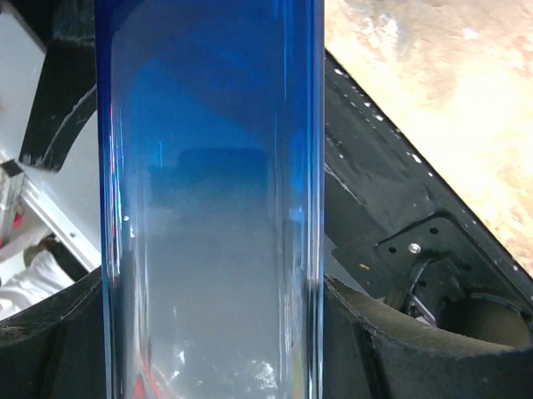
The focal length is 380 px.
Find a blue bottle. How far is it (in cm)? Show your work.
Pixel: (211, 65)
Edge pixels: (102, 209), (321, 209)
Size in pixels = 321 - 102 = 219 px
Real size: about 6.0 cm
Depth = focal length * real size / size in pixels = 380 * 6.0 / 219 = 10.4 cm
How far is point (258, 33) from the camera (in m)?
0.101
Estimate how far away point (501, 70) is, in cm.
23.8
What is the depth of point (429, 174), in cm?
29.1
